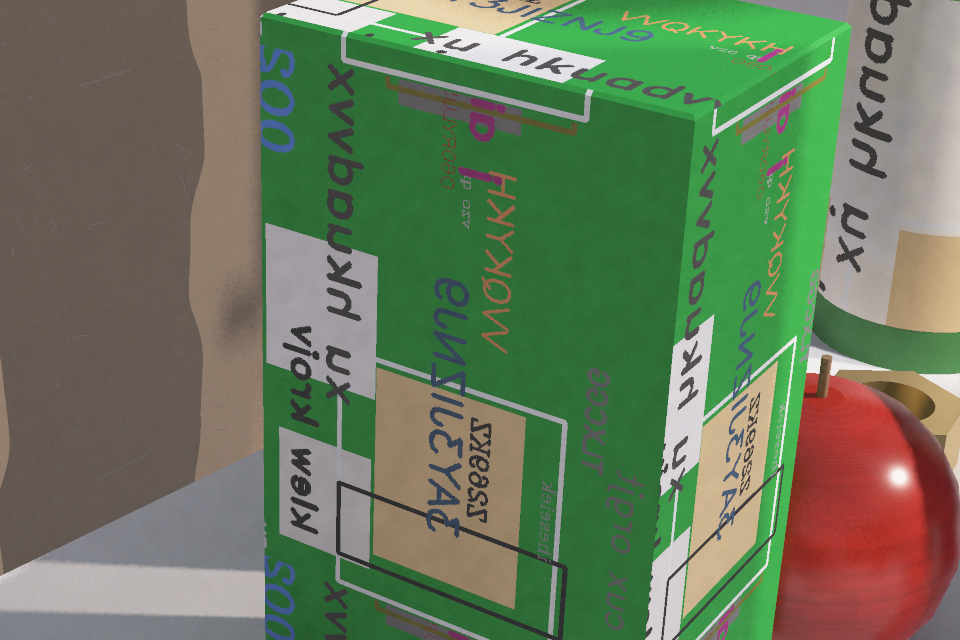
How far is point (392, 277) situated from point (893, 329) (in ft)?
0.952

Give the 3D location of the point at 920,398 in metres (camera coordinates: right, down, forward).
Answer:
(0.128, 0.023, 0.554)

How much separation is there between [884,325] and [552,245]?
29.7cm

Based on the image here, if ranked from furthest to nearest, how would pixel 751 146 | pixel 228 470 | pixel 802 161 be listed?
1. pixel 228 470
2. pixel 802 161
3. pixel 751 146

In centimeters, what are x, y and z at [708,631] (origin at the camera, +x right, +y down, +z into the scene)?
(4.6, 6.2, 38.1)

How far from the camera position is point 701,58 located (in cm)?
33.4

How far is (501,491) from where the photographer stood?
358mm

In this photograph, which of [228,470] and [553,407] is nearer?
[553,407]

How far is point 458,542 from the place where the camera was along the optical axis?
14.50 inches

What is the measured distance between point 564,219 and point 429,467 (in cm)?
6.4

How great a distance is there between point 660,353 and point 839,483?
0.374 feet

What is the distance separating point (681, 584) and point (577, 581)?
0.021m

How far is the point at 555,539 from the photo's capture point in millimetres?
355

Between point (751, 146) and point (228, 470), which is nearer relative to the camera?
point (751, 146)

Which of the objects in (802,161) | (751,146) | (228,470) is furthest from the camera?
(228,470)

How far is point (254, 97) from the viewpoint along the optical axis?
919mm

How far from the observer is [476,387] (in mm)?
352

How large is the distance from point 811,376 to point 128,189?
48.8cm

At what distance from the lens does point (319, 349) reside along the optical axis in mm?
370

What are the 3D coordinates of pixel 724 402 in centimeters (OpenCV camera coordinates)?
(4.5, 1.5, 35.4)

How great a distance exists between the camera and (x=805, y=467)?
0.427 metres

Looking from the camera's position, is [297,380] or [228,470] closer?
[297,380]

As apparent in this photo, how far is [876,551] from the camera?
0.424m
